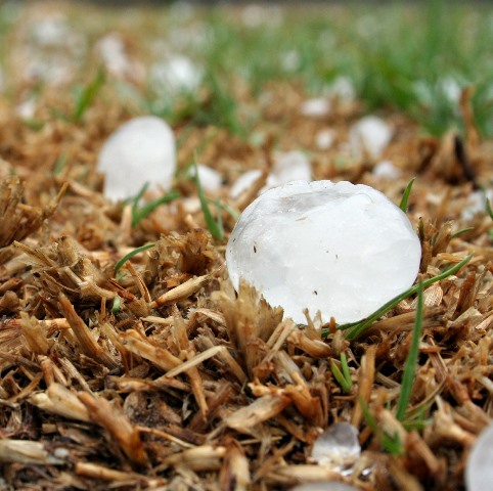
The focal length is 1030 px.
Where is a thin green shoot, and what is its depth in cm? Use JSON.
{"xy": [395, 302], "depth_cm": 20.8}
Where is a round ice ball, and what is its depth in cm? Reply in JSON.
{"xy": [324, 249], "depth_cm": 21.0}
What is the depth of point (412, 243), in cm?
21.1
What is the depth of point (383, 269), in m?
0.210
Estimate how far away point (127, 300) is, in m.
0.234
